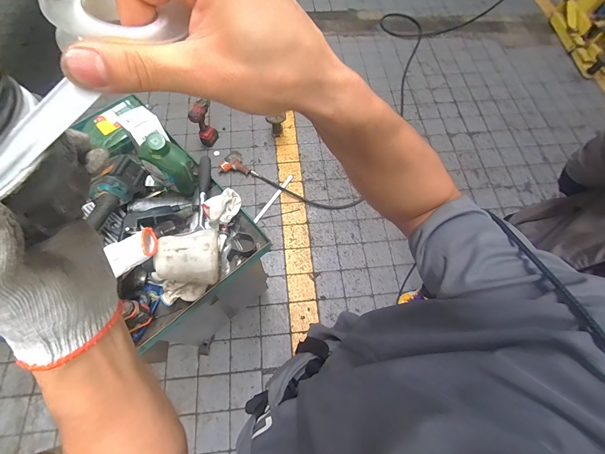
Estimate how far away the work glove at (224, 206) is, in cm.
73.5
